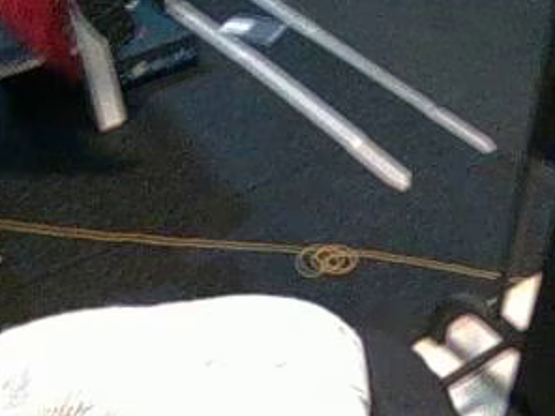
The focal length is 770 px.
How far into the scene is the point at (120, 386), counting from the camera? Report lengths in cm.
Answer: 6.8cm
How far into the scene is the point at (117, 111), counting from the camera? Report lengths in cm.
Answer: 148.2cm
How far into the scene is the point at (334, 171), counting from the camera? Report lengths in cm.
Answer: 137.5cm
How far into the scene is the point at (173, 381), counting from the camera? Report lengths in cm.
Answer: 6.9cm
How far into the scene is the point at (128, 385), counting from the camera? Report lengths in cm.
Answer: 6.8cm
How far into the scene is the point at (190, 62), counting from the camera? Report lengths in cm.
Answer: 164.0cm
